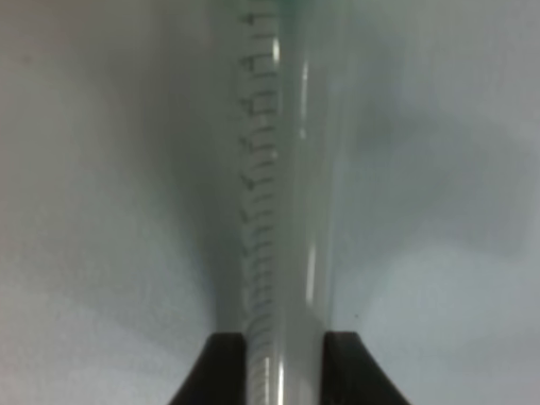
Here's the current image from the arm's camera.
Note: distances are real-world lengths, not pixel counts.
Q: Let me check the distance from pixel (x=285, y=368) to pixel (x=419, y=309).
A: Approximately 2.9 centimeters.
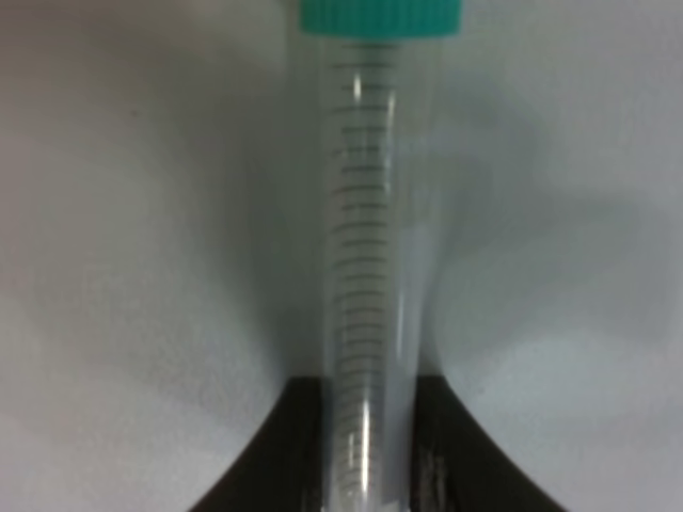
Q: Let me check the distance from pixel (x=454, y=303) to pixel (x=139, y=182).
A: Approximately 5.6 centimeters.
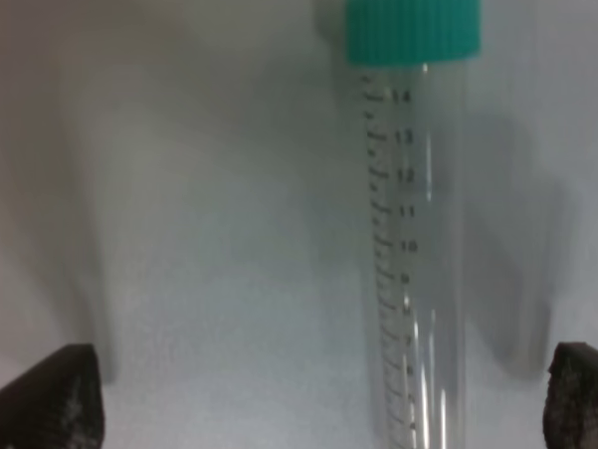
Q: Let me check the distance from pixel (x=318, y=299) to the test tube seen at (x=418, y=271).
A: Approximately 2.2 centimeters.
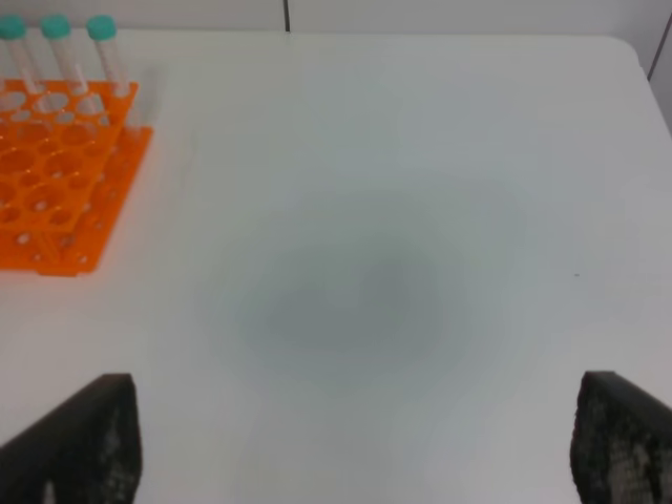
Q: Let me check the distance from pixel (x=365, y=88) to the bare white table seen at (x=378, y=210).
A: Approximately 17.0 centimeters.
